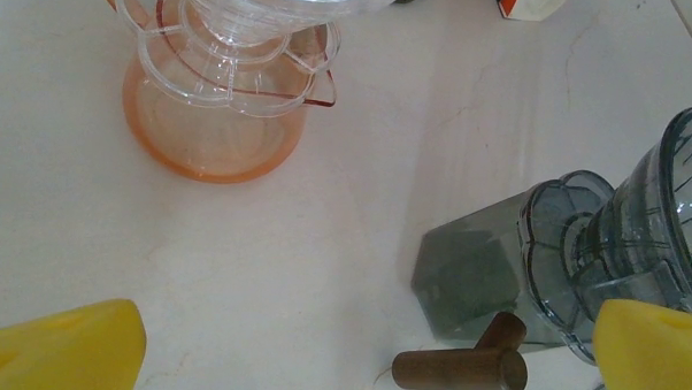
A card covers exactly one half of the image, right or left. Which half must it be if the orange-tinted server is showing? Answer: right
Suppose the picture is reflected across a vertical line. Would the wooden handle then sit to the right or left of the orange-tinted server? Answer: left
If this photo were flipped upside down, would the orange-tinted server appear below the wooden handle? Answer: yes
A person stands in front of the camera, facing it. Which of their hands, left or right, is nearer to the wooden handle? Answer: left
If a gradient fades the image to black at its bottom edge, which of the wooden handle or the orange-tinted server would be dimmed more? Answer: the wooden handle
